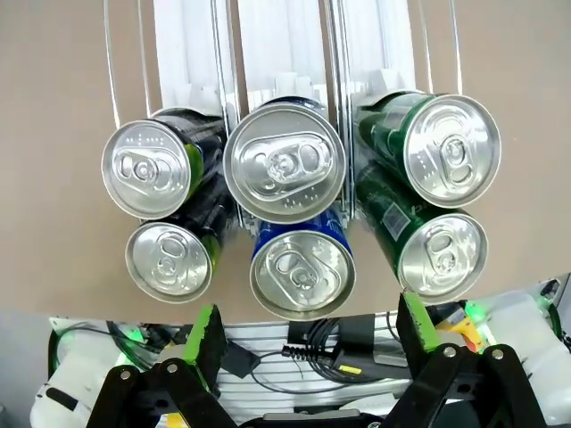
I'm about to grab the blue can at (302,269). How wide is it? 0.050 metres
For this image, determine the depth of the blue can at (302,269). 0.150 metres
